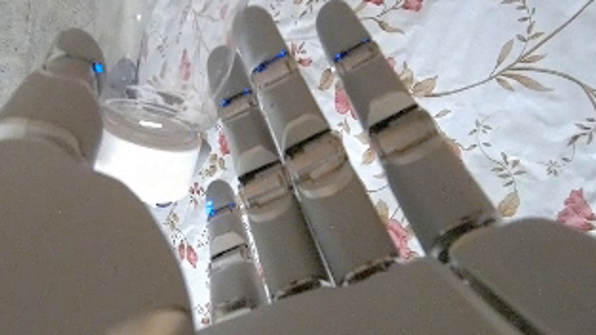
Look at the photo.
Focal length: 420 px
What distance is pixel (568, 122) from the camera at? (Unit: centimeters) 45.6 cm.
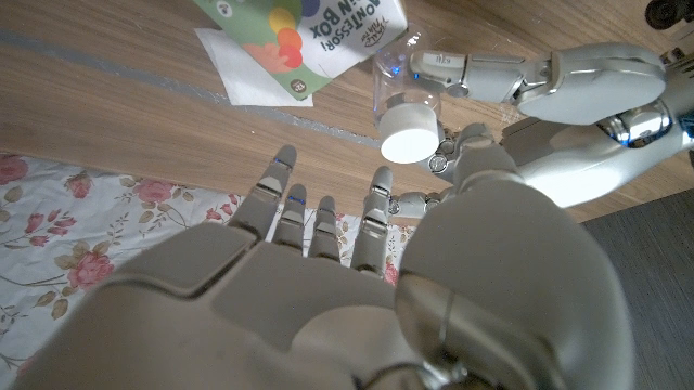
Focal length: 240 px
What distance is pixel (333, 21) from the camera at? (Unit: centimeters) 14.2 cm.
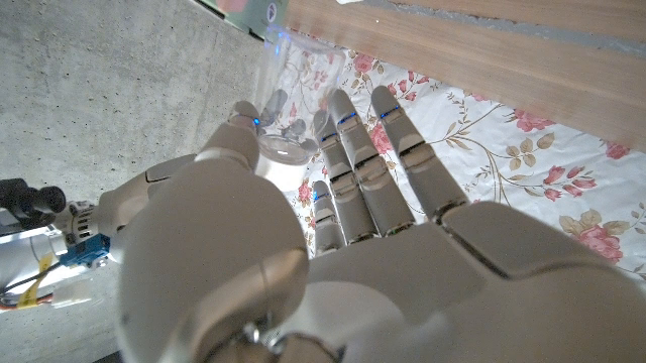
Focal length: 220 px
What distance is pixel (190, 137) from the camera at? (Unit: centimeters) 80.7 cm.
